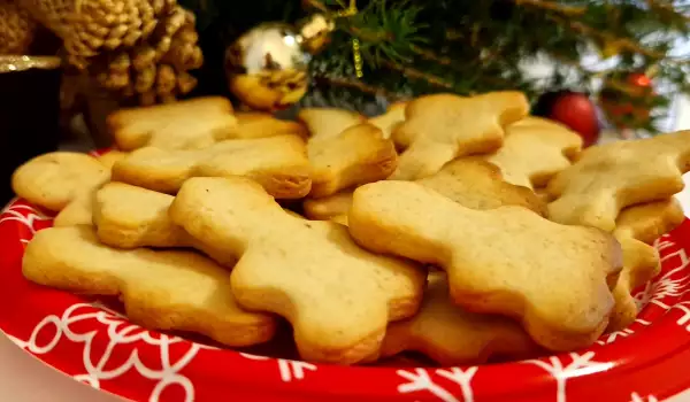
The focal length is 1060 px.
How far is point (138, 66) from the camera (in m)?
0.432
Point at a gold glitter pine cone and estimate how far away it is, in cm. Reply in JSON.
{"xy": [153, 63], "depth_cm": 43.9}
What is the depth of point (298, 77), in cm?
45.1
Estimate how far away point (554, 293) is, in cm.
31.3
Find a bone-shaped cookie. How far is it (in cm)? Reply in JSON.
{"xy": [498, 259], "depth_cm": 32.2}
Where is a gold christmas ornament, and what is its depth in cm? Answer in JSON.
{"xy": [275, 62], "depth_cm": 44.5}
